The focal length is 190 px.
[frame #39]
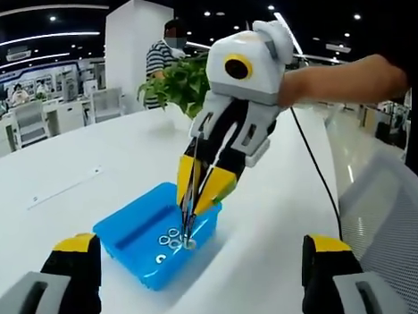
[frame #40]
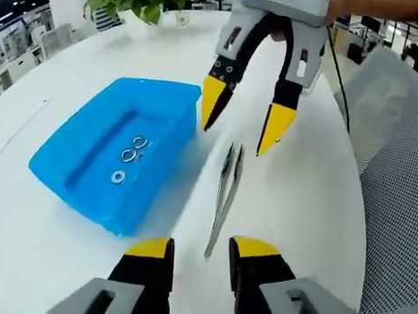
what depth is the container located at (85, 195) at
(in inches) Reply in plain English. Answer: Looks like 6.2 inches.
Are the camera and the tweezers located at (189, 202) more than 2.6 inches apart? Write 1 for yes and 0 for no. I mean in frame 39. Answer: 1
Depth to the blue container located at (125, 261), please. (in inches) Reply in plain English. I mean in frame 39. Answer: Close to 7.0 inches.
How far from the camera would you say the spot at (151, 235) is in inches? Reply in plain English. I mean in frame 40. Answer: Around 5.6 inches.
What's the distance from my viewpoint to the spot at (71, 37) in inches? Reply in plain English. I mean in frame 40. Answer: Around 62.9 inches.
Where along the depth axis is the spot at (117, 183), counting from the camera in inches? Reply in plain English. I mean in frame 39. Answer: It's 16.5 inches away.
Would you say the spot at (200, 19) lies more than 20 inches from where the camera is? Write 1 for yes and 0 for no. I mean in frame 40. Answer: 1
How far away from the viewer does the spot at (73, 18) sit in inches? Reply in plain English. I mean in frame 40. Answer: Estimated at 65.3 inches.
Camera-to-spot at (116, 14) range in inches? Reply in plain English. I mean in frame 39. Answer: I'd say 100.1 inches.
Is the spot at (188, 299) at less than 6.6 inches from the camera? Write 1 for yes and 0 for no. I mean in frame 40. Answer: 1
